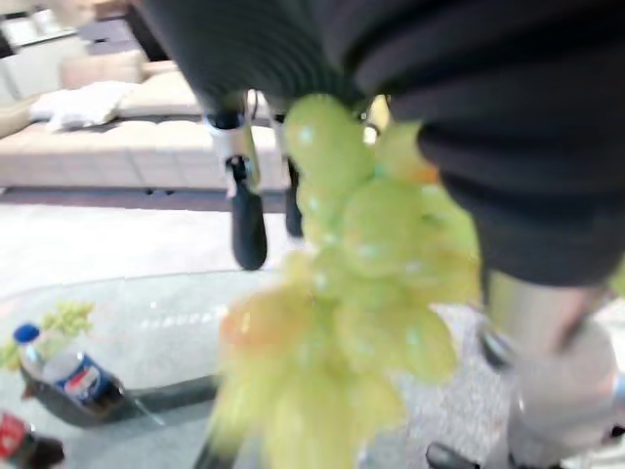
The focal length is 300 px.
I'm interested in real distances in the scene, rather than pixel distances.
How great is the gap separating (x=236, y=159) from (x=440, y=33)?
0.099m

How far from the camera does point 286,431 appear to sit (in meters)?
0.086

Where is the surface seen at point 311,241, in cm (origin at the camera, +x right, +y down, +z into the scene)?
(-0.3, -0.3, 11.4)

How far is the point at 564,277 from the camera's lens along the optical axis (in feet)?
0.318

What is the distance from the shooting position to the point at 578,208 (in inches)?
2.45

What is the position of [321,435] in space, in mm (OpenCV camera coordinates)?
(1, 51, 84)

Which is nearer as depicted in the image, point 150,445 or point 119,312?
point 150,445

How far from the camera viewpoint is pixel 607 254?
75mm

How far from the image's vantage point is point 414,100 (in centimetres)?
6.5

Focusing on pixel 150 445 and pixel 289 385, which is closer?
pixel 289 385

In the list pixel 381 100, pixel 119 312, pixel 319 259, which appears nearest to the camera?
pixel 381 100

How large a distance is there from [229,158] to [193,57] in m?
0.058

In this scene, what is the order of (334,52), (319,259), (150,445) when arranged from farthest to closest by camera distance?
(150,445)
(319,259)
(334,52)

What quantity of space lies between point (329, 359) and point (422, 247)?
45 millimetres

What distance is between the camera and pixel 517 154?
0.061m

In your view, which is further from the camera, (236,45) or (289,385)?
(289,385)

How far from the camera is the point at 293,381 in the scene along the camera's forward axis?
92 millimetres

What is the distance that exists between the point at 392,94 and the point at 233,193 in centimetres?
10.2

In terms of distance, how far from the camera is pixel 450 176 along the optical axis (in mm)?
78

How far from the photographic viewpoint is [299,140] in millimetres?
96

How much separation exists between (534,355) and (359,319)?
3.26 inches

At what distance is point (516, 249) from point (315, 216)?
6.2 centimetres

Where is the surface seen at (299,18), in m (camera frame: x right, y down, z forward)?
(-0.004, -0.047, 0.062)
